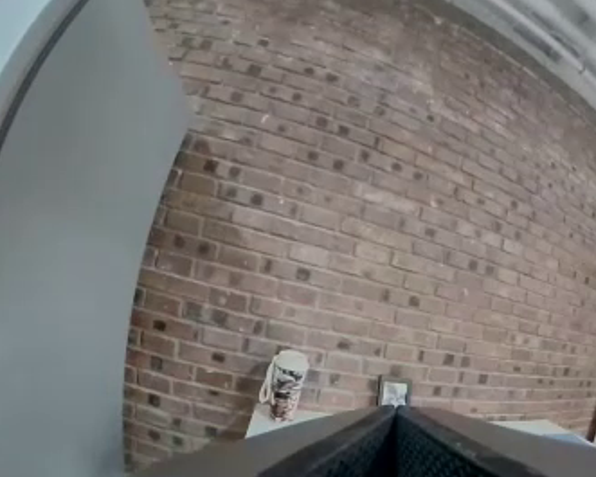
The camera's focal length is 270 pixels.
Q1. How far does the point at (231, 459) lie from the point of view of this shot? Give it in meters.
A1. 0.061

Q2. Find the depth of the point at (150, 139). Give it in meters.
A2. 0.610

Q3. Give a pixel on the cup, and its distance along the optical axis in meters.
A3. (285, 382), 0.634 meters

